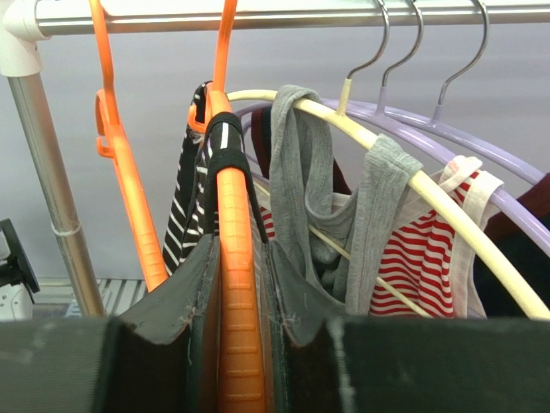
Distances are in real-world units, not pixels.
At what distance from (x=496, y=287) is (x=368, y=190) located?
112 mm

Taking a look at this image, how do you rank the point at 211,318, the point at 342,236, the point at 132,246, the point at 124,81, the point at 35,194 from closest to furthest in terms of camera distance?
1. the point at 211,318
2. the point at 342,236
3. the point at 124,81
4. the point at 35,194
5. the point at 132,246

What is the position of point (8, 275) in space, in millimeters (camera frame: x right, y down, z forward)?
(-397, 104, 610)

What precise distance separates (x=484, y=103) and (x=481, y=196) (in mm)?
398

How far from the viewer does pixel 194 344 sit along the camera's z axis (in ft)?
0.226

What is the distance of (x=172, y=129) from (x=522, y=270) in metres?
0.467

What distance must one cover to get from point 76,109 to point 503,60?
1.867ft

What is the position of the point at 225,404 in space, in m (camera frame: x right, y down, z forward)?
(-0.011, 0.044, 0.096)

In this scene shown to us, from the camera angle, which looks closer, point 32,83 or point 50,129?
point 32,83

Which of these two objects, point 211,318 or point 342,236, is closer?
point 211,318

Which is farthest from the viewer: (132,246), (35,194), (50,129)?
(132,246)

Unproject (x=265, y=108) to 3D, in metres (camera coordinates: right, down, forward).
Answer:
(-0.009, -0.079, 0.345)

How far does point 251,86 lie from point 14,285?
17.80 inches

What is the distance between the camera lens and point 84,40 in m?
0.524

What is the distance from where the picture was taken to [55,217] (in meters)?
0.329

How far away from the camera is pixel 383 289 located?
1.098ft

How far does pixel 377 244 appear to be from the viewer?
1.003ft

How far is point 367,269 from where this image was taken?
1.053 ft

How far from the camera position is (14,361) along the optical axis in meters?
0.031

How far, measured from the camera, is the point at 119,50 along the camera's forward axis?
1.735ft

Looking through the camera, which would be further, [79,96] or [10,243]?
[10,243]

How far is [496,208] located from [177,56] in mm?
424

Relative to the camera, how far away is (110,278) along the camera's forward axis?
0.803 metres
